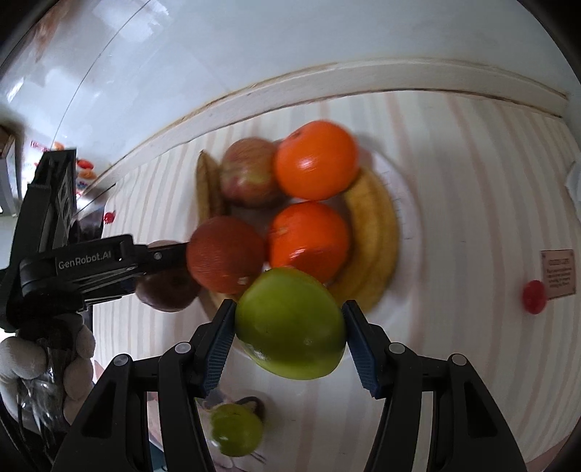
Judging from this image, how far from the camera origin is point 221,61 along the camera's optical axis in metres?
0.195

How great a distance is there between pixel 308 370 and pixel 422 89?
1.028ft

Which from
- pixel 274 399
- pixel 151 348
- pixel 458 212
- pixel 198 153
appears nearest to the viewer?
pixel 458 212

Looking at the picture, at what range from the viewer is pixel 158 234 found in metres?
0.303

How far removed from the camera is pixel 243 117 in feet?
0.942

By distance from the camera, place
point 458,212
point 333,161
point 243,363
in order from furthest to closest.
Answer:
1. point 243,363
2. point 458,212
3. point 333,161

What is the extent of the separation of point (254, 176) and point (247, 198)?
20mm

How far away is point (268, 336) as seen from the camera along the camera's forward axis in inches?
3.55

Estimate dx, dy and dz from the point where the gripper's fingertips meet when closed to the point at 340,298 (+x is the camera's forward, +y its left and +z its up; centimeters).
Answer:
(1.9, -3.4, 0.1)

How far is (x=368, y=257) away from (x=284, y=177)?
0.079 meters

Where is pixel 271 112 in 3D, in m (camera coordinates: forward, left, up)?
(0.269, 0.023, 0.184)

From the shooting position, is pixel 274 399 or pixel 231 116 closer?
pixel 274 399

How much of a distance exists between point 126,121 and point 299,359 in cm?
43.1

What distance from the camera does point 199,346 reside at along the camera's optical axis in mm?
74

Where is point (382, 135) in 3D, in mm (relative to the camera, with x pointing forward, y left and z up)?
(201, -99, 116)

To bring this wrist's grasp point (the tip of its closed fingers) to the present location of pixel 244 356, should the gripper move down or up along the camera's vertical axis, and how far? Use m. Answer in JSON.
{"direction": "down", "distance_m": 0.075}

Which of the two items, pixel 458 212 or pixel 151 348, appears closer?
pixel 458 212

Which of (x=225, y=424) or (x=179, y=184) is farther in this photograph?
(x=179, y=184)

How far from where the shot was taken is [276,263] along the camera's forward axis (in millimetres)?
154

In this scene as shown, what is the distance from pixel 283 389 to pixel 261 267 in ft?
0.418

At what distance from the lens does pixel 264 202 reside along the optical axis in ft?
0.603

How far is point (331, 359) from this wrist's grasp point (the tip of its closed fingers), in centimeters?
4.5

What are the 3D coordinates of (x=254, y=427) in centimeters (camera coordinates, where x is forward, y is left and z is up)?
(15.5, 3.2, -16.6)

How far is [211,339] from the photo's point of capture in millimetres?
79

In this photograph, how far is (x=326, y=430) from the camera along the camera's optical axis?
0.513ft

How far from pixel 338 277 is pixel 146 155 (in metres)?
0.431

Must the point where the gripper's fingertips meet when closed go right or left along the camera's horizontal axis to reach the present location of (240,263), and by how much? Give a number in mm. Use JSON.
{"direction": "left", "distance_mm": 31}
